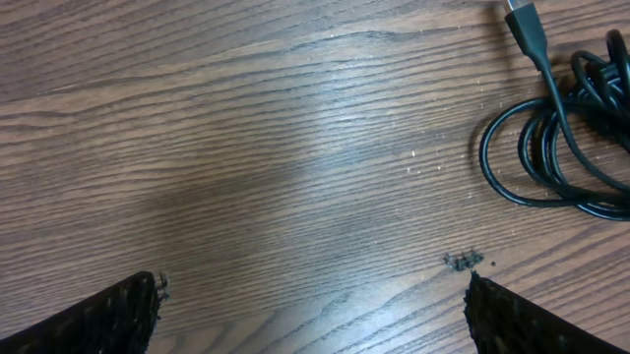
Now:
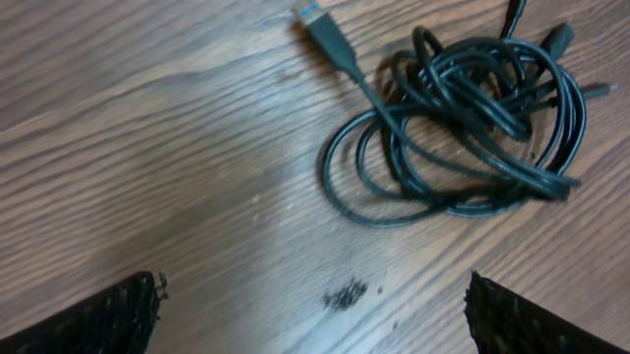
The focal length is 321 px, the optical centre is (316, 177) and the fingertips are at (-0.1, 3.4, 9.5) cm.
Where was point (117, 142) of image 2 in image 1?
[318, 77]
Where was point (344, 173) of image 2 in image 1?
[492, 150]
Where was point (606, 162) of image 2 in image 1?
out of view
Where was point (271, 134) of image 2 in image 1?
[441, 100]
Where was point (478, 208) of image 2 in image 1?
[608, 211]
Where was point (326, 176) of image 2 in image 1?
[484, 149]
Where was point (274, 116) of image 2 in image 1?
[448, 85]
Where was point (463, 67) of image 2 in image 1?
out of view
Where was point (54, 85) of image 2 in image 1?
[284, 18]
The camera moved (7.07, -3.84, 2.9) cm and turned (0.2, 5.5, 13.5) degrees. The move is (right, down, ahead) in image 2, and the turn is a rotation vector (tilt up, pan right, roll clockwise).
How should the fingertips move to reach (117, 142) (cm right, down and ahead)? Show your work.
Same point in image 1: (318, 77)
Lens distortion: small
Without the rotation = (318, 77) rotated by (-0.2, -5.5, -13.5) degrees = (264, 83)
Shift in x = 264 − 117 = 147 px
Pixels from centre = 264 − 316 = -52 px
Depth = (focal length × move right − pixels from centre × move ahead) / shift = (321 × 7.07 − (-52) × 2.9) / 147 = (2269.47 − (-150.8)) / 147 = 2420.27 / 147 = 16.5 cm
Right of the camera = (x − centre x) × depth / focal length = (117 − 316) × 16.5 / 321 = -10.2 cm
Down from the camera = (y − centre y) × depth / focal length = (142 − 177) × 16.5 / 321 = -1.8 cm
From the fingertips = (right, down, depth) − fingertips = (-10.2, -1.8, 16.5) − (-0.1, 3.4, 9.5) = (-10.1, -5.2, 7.0) cm
Is that point where the fingertips would close? no
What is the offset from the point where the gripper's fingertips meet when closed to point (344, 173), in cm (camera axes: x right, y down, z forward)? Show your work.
Same point in image 1: (492, 150)
Lens distortion: small
Without the rotation = (492, 150) rotated by (-0.2, -5.5, -13.5) degrees = (444, 117)
Shift in x = 444 − 344 = 100 px
Pixels from centre = 444 − 316 = 128 px
Depth = (focal length × move right − pixels from centre × move ahead) / shift = (321 × 7.07 − 128 × 2.9) / 100 = (2269.47 − 371.2) / 100 = 1898.27 / 100 = 19.0 cm
Right of the camera = (x − centre x) × depth / focal length = (344 − 316) × 19.0 / 321 = 1.7 cm
Down from the camera = (y − centre y) × depth / focal length = (173 − 177) × 19.0 / 321 = -0.2 cm
From the fingertips = (right, down, depth) − fingertips = (1.7, -0.2, 19.0) − (-0.1, 3.4, 9.5) = (1.8, -3.6, 9.5) cm
Is that point where the fingertips would close? no
